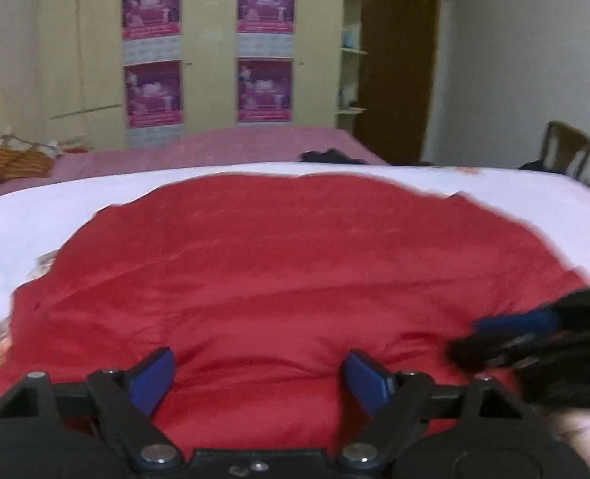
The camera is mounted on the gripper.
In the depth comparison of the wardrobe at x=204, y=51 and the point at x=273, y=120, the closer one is the wardrobe at x=204, y=51.
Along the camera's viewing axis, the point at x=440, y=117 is 3.11 m out.
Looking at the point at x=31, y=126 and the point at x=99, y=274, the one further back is the point at x=31, y=126.
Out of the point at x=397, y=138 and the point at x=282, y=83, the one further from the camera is the point at x=397, y=138.
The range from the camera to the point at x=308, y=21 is 2.07 m.
